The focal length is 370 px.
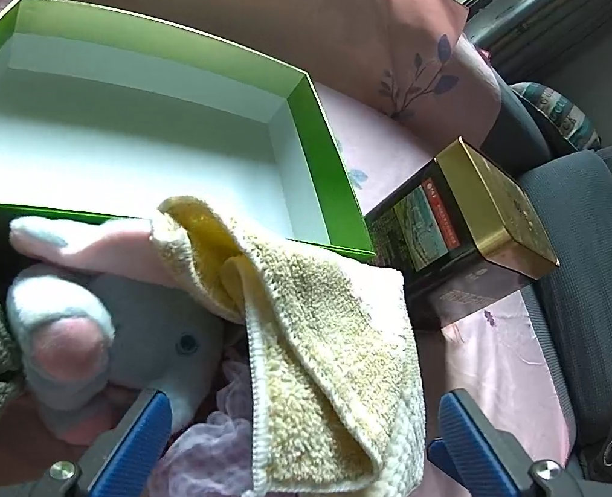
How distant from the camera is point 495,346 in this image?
435 millimetres

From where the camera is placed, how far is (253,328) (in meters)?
0.121

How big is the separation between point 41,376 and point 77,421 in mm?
37

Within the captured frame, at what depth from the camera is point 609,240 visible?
26.89 inches

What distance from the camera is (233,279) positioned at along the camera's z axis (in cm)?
13.2

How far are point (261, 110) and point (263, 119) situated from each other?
12mm

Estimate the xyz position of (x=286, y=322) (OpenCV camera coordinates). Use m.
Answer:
(-0.007, 0.025, 0.125)

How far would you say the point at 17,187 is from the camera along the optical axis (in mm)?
181

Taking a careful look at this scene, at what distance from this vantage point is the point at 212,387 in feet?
0.475

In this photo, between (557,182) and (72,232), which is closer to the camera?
(72,232)

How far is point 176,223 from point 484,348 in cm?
41.1

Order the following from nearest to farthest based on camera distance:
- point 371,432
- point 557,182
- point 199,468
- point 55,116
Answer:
point 199,468 → point 371,432 → point 55,116 → point 557,182

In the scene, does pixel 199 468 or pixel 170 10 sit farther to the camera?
pixel 170 10

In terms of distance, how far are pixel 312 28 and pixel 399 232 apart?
0.378 metres

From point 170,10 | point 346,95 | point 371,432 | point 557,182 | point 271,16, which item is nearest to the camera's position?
point 371,432

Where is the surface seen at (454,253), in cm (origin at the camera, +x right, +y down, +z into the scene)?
(10.1, 0.2, 23.9)

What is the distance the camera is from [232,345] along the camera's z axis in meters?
0.154

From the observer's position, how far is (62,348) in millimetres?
92

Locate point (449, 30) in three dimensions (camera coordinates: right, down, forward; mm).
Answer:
(248, -395, 540)

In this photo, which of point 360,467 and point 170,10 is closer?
point 360,467

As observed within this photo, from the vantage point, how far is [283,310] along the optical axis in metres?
0.125

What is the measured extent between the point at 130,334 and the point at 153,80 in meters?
0.251

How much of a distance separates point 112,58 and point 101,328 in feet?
0.850
